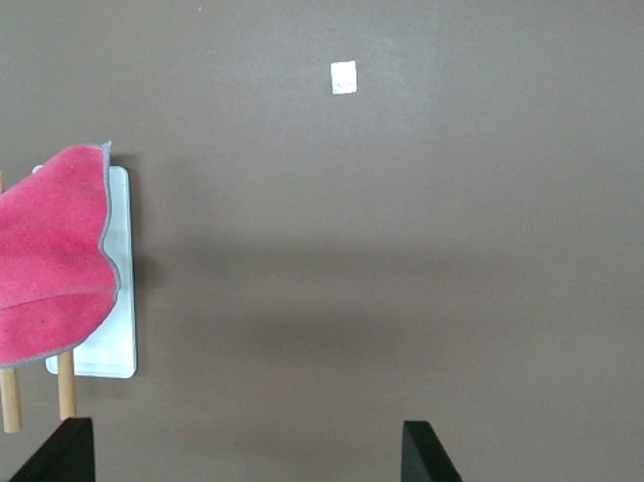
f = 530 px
Measured left/right from the fingertips, the cloth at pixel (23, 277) sits 21 centimetres left.
Along where the gripper points, the separation between its tips and the cloth is 27 centimetres.
